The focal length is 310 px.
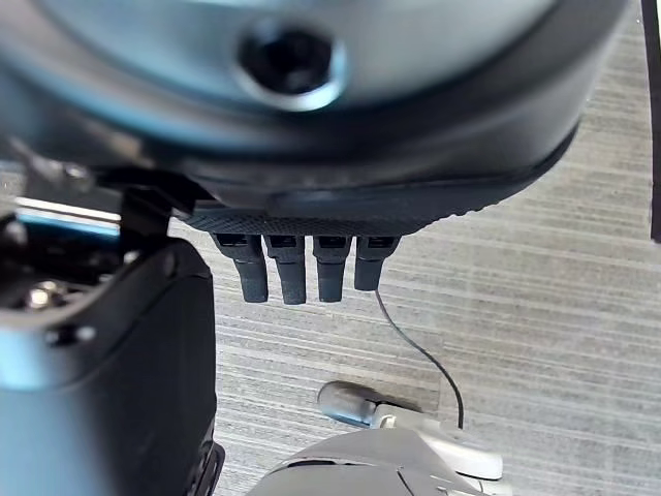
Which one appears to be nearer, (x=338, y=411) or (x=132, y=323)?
(x=132, y=323)

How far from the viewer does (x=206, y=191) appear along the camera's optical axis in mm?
65

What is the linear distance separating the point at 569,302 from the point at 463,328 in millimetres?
208

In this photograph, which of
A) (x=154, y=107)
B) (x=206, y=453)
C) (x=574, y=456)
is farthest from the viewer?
(x=574, y=456)

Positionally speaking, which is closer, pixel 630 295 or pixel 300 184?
pixel 300 184

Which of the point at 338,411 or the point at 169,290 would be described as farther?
the point at 338,411

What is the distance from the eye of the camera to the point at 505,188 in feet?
0.235

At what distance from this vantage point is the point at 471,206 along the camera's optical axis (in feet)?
0.247

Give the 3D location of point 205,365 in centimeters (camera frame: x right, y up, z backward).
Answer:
(-3.2, -2.7, -8.1)

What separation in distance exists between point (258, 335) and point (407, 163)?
2.114ft

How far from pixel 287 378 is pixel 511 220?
556 millimetres

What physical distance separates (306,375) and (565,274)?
0.551 m

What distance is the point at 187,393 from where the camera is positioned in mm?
81

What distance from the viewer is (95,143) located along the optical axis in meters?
0.052

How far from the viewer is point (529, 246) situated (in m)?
0.622

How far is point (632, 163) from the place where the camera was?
2.042ft

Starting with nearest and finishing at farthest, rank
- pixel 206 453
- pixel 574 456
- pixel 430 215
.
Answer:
pixel 430 215 → pixel 206 453 → pixel 574 456

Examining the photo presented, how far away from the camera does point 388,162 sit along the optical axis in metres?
0.061

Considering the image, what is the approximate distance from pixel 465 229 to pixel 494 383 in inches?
11.92

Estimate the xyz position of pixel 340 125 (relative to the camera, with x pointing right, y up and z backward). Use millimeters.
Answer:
(2, 23, -55)

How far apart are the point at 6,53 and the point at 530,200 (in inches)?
29.35

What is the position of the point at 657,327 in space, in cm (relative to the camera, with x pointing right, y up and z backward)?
(62.7, -13.0, -58.8)

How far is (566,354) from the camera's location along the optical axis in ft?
1.952
